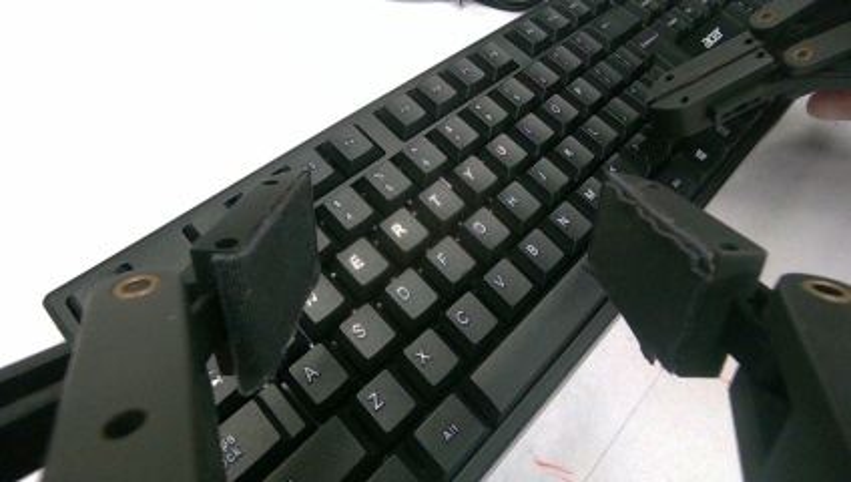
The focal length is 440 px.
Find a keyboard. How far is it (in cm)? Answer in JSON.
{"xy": [458, 312], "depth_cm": 14.3}
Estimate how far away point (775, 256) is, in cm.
19.8
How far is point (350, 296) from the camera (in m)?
0.14
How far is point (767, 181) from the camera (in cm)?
22.0
